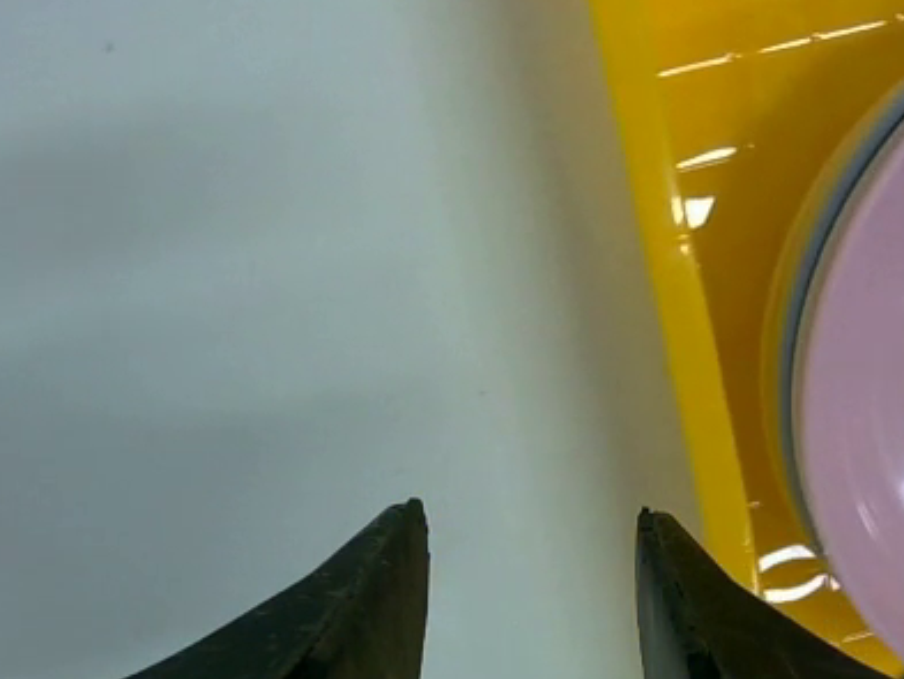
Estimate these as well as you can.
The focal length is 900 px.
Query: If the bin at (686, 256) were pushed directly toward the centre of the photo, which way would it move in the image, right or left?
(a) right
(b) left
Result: (b)
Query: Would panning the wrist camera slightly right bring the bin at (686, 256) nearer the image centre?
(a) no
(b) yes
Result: (b)
